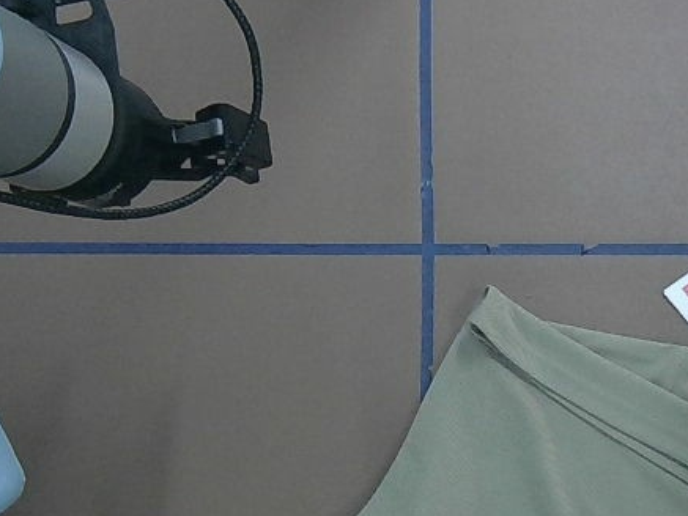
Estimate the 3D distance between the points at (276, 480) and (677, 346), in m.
0.327
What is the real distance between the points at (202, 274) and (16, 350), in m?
0.155
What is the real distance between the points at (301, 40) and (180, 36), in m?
0.107
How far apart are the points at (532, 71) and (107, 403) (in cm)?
45.9
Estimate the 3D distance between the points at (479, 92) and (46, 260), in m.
0.388
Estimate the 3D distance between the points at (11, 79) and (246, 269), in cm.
42.7
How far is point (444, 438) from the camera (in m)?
0.828
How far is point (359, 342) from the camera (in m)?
0.865
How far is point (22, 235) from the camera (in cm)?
89.9
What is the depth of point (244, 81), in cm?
95.6
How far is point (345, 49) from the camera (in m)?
0.969
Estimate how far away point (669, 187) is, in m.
0.924
